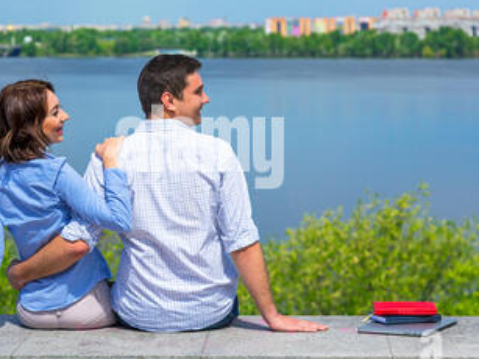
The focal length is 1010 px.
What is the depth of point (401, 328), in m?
4.016
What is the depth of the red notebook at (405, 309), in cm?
408.2
